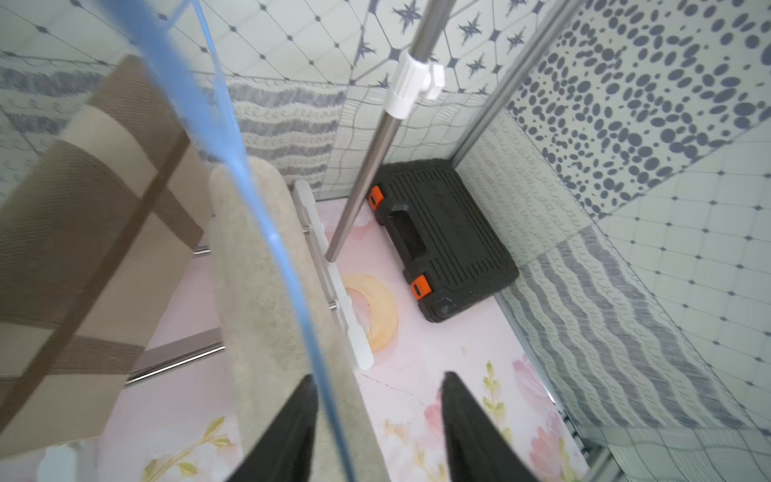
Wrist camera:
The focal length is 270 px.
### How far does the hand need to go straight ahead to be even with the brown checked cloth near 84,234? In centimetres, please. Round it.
12cm.

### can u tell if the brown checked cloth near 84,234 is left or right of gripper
Left.

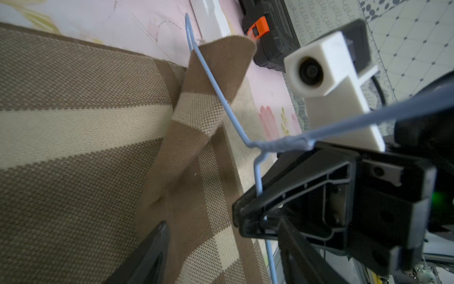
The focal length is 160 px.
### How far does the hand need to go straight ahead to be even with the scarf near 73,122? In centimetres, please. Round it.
4cm.

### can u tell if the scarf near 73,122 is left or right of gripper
Left.

